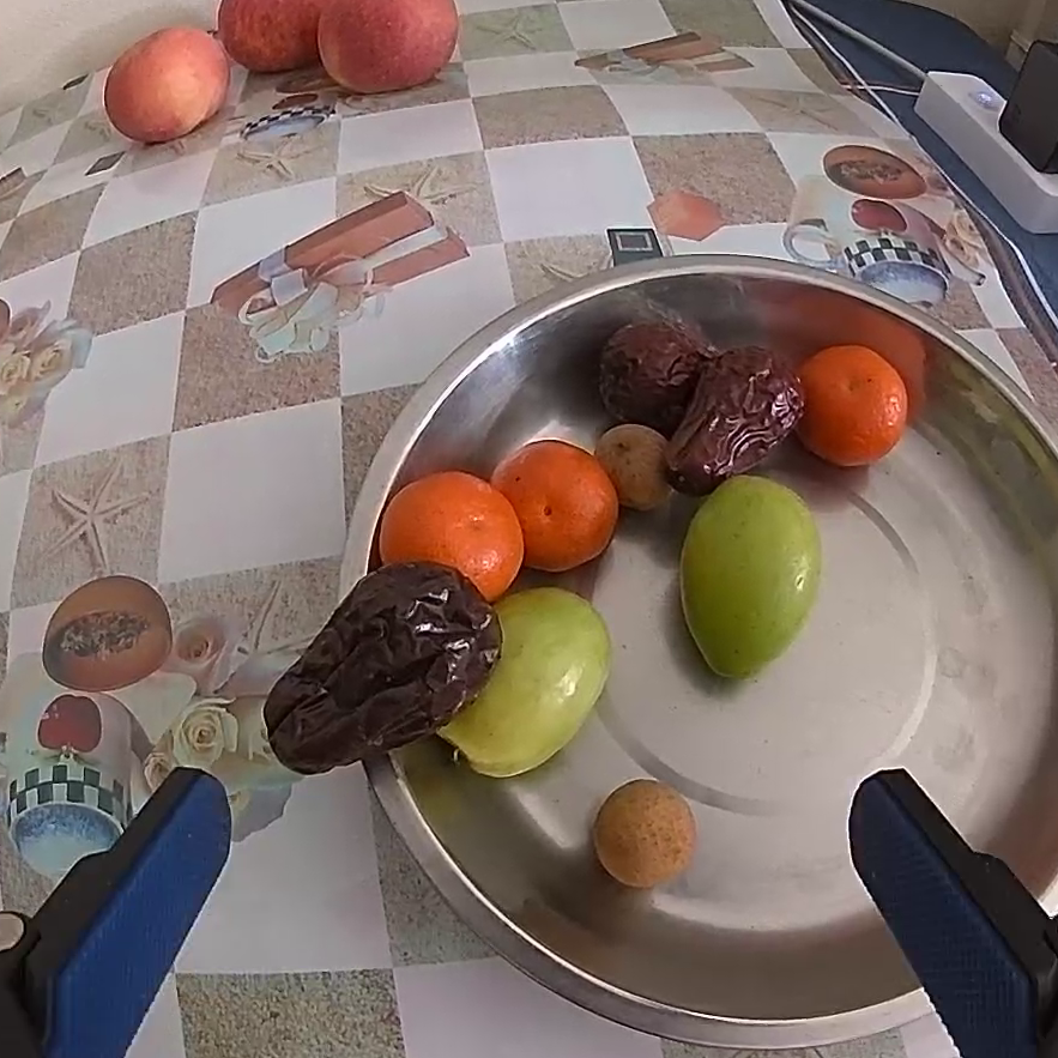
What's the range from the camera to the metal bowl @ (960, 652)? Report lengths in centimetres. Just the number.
20
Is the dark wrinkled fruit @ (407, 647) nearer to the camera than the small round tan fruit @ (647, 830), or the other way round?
dark wrinkled fruit
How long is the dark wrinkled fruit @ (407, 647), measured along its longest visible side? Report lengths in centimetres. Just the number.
5
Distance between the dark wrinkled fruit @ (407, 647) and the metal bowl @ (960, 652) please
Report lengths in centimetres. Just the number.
17
